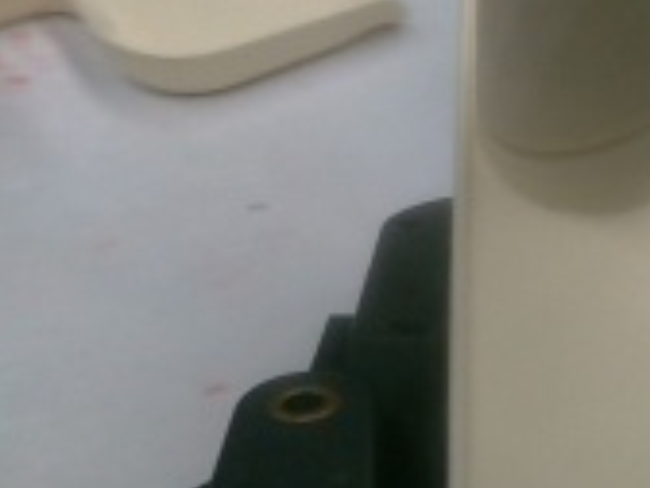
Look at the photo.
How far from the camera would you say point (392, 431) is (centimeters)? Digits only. 8.0
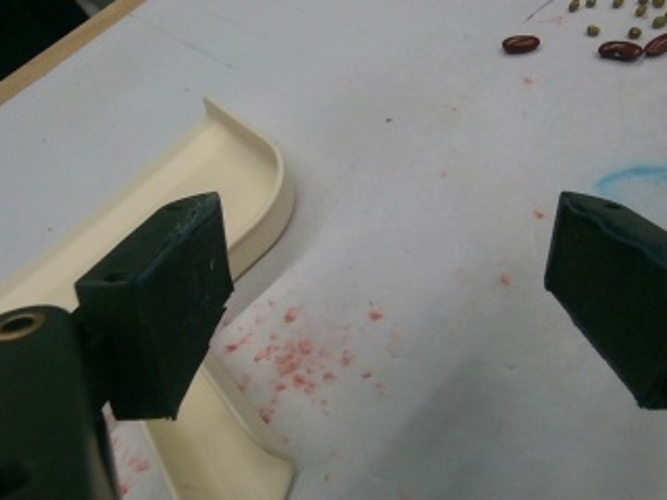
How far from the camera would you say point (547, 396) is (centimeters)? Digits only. 12.6
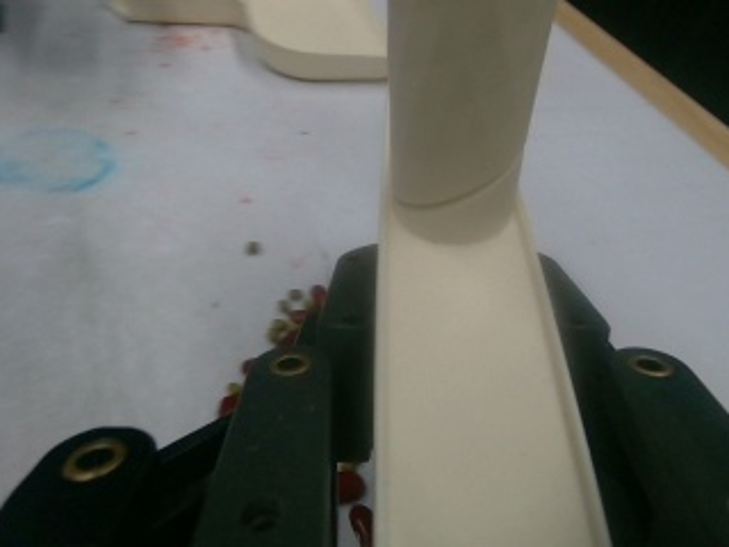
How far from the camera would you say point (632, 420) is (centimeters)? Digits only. 6.0
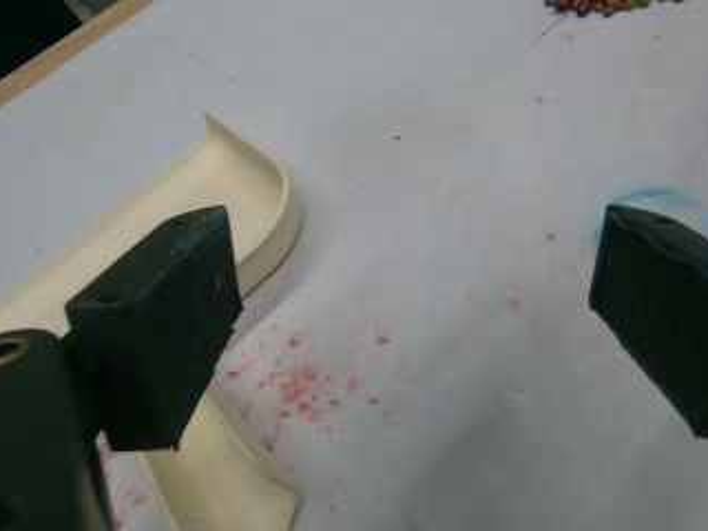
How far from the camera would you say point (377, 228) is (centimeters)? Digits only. 18.9
